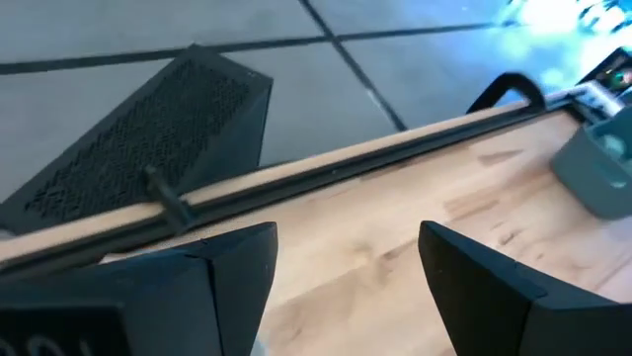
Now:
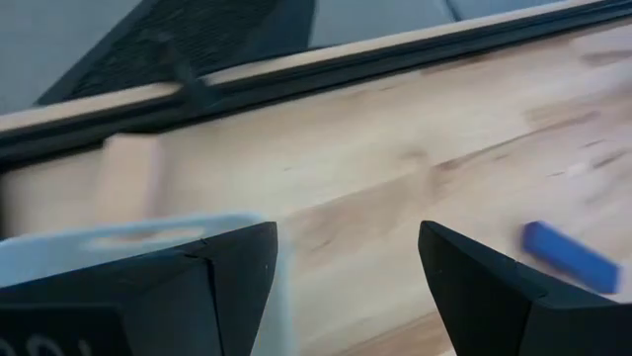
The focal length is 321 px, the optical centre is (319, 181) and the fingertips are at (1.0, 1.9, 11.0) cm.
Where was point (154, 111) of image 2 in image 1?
[142, 230]
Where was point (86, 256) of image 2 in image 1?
out of view
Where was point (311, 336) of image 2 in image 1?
out of view
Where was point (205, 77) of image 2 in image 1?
[185, 196]
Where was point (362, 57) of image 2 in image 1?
[313, 172]
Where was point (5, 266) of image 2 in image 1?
out of view
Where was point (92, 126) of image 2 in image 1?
[86, 248]
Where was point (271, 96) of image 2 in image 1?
[238, 210]
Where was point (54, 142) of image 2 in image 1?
[52, 267]
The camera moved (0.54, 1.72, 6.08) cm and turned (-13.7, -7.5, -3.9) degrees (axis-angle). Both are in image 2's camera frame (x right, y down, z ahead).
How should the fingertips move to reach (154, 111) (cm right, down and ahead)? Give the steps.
In image 1: (142, 230)
Lens distortion: small
Corrected for the turn = (142, 230) rotated by (13.7, 7.5, 3.9) degrees = (194, 142)
Parallax in x = 194 − 154 = 40 px
Pixels from centre = 194 − 319 = -125 px
Depth = (focal length × move right − pixels from centre × move ahead) ÷ parallax = (321 × 0.54 − (-125) × 6.08) ÷ 40 = (173.34 − (-760)) ÷ 40 = 933.34 ÷ 40 = 23.3 cm
Right of the camera = (x − centre x) × depth ÷ focal length = (154 − 319) × 23.3 ÷ 321 = -12.0 cm
Down from the camera = (y − centre y) × depth ÷ focal length = (111 − 181) × 23.3 ÷ 321 = -5.1 cm
From the fingertips = (right, down, depth) − fingertips = (-12.0, -5.1, 23.3) − (1.0, 1.9, 11.0) = (-13.0, -7.0, 12.3) cm
Would closing now pinch that exact spot? no
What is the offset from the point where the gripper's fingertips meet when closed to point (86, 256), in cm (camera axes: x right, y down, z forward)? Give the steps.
In image 1: out of view, so can't triangulate
Estimated depth ≈ 16.6 cm
Right of the camera ≈ -12.2 cm
Down from the camera ≈ 3.9 cm
From the fingertips = (right, down, depth) − fingertips = (-12.2, 3.9, 16.6) − (1.0, 1.9, 11.0) = (-13.2, 2.0, 5.6) cm
Would closing now pinch that exact spot? no
